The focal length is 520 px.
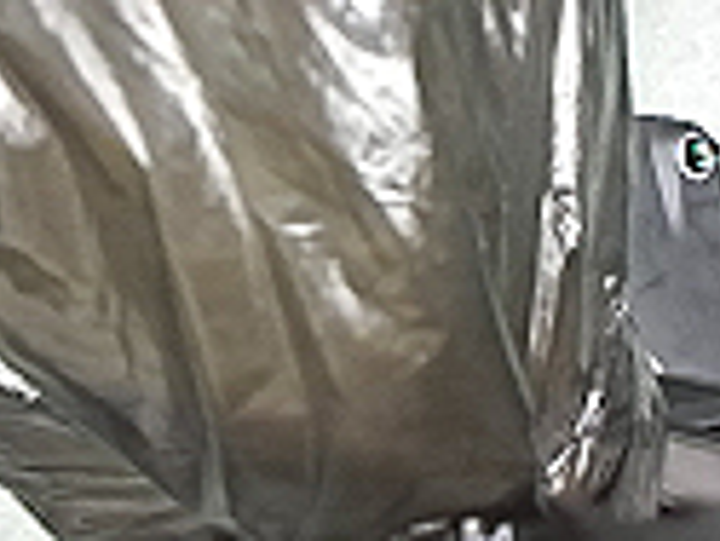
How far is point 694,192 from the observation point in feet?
1.796

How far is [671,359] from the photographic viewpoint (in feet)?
1.666

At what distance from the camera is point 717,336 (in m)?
0.528

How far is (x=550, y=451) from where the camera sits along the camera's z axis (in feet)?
0.431

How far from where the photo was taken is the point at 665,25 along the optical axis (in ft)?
3.292

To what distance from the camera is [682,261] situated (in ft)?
1.726

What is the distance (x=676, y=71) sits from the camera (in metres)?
1.008

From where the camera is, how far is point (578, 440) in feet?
0.444

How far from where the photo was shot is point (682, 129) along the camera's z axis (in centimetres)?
54.7
